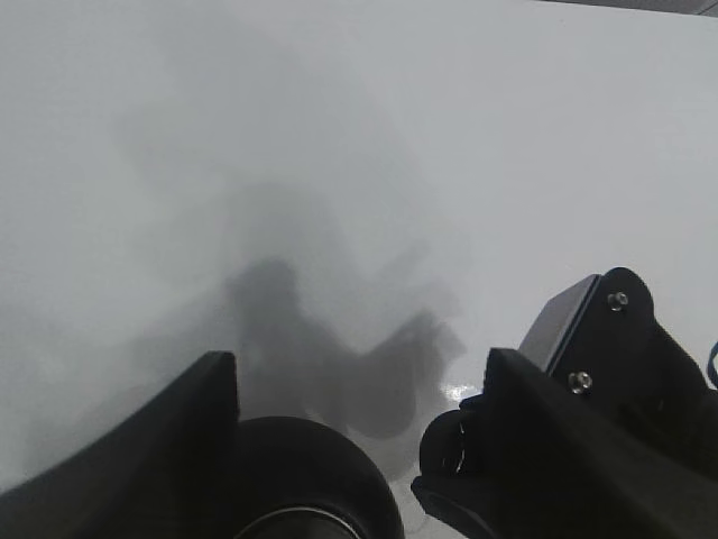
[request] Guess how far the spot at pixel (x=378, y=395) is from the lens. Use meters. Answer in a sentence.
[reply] I'd estimate 0.361 meters.
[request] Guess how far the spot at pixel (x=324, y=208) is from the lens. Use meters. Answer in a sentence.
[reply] I'd estimate 0.373 meters.
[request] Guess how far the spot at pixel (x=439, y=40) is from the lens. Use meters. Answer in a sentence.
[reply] I'd estimate 0.430 meters.
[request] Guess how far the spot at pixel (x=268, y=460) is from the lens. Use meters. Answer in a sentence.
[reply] I'd estimate 0.256 meters.
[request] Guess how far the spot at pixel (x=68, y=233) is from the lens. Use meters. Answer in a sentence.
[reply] I'd estimate 0.317 meters.
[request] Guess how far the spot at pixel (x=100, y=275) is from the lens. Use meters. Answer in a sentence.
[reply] I'd estimate 0.319 meters.
